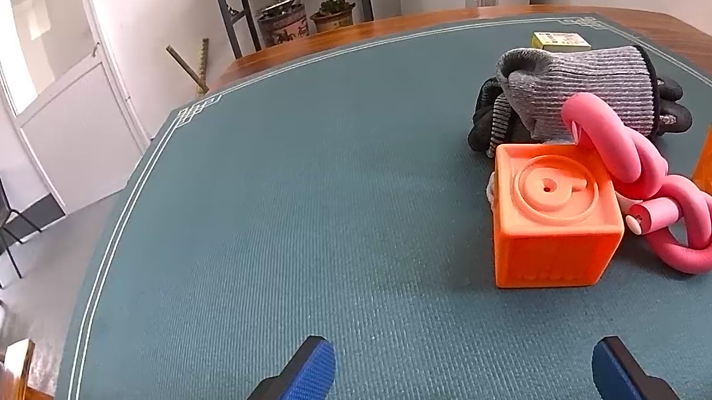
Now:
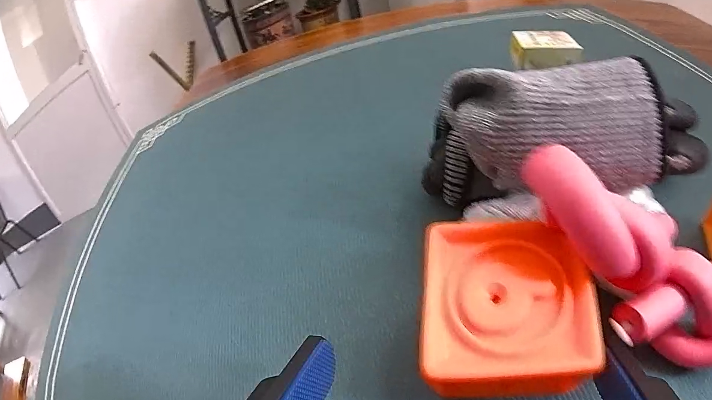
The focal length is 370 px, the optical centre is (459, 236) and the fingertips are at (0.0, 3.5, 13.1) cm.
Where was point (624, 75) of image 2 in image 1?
[627, 57]
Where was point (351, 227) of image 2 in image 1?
[388, 192]
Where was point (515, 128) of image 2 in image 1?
[551, 88]
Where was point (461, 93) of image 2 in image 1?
[511, 65]
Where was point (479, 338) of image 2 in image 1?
[539, 211]
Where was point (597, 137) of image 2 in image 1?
[608, 96]
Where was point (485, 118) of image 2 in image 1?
[530, 81]
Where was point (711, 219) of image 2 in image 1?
[698, 174]
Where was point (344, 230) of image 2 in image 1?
[381, 195]
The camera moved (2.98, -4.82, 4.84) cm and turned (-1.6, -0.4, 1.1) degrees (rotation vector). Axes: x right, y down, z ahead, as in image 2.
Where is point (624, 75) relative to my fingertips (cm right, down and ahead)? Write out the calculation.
In image 1: (627, 57)
Lens distortion: too large to triangulate
Estimated depth: about 14.6 cm
Right of the camera: about 7.5 cm
Down from the camera: about -7.4 cm
From the fingertips = (right, down, depth) - fingertips = (7.5, -7.4, 14.6) - (0.0, 3.5, 13.1) = (7.5, -10.9, 1.5) cm
Between the fingers? no
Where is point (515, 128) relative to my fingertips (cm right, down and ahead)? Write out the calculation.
In image 1: (551, 88)
Lens distortion: too large to triangulate
Estimated depth: about 15.3 cm
Right of the camera: about 2.4 cm
Down from the camera: about -4.6 cm
From the fingertips = (right, down, depth) - fingertips = (2.4, -4.6, 15.3) - (0.0, 3.5, 13.1) = (2.4, -8.1, 2.2) cm
Between the fingers? no
